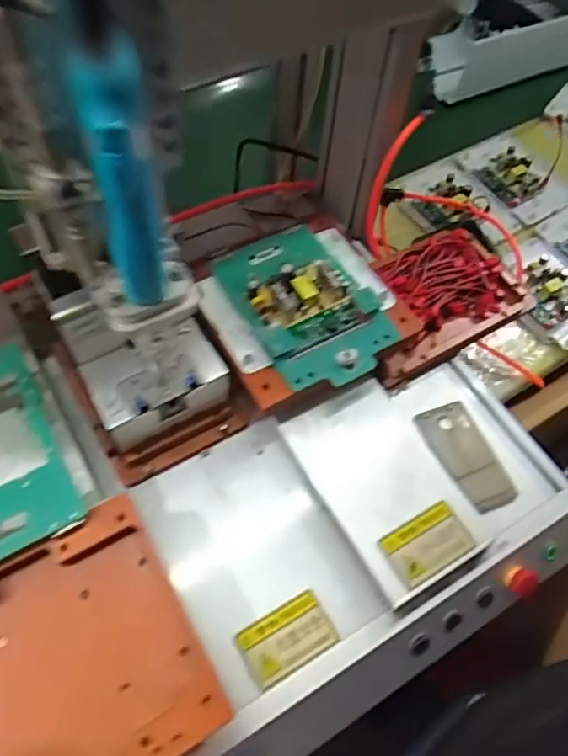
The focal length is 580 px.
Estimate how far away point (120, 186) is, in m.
0.323
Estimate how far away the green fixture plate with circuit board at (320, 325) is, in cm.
61.0
